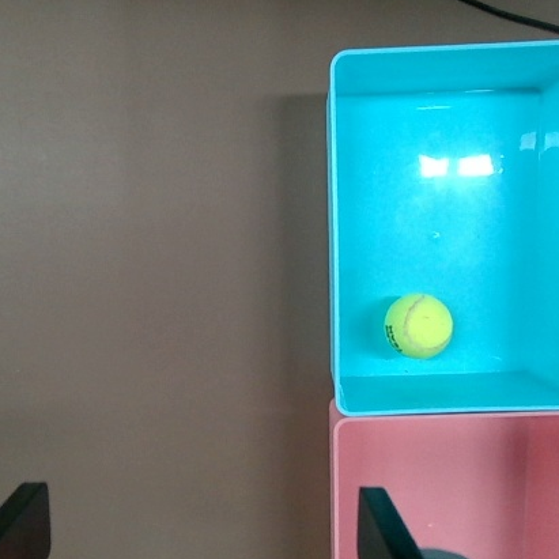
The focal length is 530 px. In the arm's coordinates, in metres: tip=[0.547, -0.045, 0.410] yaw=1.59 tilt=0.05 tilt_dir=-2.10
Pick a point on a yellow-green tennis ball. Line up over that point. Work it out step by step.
Yellow-green tennis ball: pixel (416, 324)
Spot straight below the gripper: (244, 326)
Gap right in the picture ≈ 0.169 m
Gap up in the picture ≈ 0.008 m
Picture right, in the arm's axes = (cos(yaw), sin(yaw)) = (cos(1.59), sin(1.59)) = (-0.019, 1.000)
Picture up, in the arm's axes = (-sin(yaw), cos(yaw)) = (-1.000, -0.019)
Move = gap right × picture right + gap up × picture up = 0.169 × (-0.019, 1.000) + 0.008 × (-1.000, -0.019) = (-0.011, 0.169) m
New position = tip + move = (0.547, -0.045) + (-0.011, 0.169) = (0.536, 0.124) m
Distance to move = √((-0.011)² + 0.169²) = 0.169 m
Lined up to begin with (within 0.02 m)? 0.169 ≥ 0.02, so no
